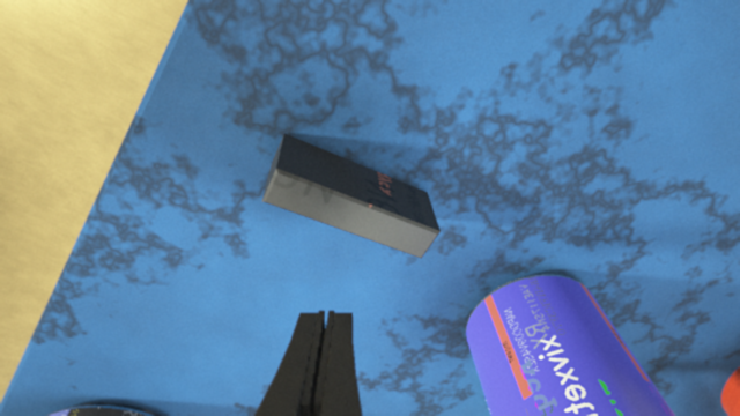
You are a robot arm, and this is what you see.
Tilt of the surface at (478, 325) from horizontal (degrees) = 90
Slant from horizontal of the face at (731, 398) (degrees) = 87
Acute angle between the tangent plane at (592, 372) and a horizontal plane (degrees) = 90
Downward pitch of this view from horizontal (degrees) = 56
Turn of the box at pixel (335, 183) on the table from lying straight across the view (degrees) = 27
